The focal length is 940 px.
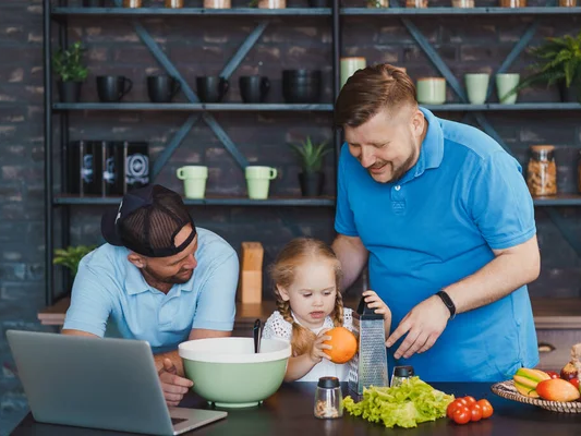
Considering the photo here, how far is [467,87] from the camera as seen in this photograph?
4126 millimetres

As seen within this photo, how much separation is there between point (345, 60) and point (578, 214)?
1342mm

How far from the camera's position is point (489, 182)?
249 centimetres

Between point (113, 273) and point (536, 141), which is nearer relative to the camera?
point (113, 273)

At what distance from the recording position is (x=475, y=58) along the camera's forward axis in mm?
4357

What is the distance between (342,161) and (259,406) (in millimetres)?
973

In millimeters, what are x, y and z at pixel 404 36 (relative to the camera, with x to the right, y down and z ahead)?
(530, -840, 4342)

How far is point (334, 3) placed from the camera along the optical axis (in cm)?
397

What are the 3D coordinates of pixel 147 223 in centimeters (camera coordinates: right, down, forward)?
(-36, 2, 238)

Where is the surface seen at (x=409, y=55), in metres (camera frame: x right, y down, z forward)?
(0.55, -0.75, 4.34)

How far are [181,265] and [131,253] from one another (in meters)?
0.19

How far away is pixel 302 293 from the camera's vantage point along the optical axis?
2.78m

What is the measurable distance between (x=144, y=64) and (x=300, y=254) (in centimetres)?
187

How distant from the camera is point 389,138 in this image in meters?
2.41

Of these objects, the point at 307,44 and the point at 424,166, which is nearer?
the point at 424,166

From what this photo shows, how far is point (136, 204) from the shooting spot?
239 cm

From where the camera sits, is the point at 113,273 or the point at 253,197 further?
the point at 253,197

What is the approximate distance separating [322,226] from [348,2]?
104cm

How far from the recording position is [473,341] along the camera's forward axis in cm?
263

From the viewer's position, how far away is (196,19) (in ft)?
14.1

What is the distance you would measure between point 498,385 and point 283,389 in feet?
1.65
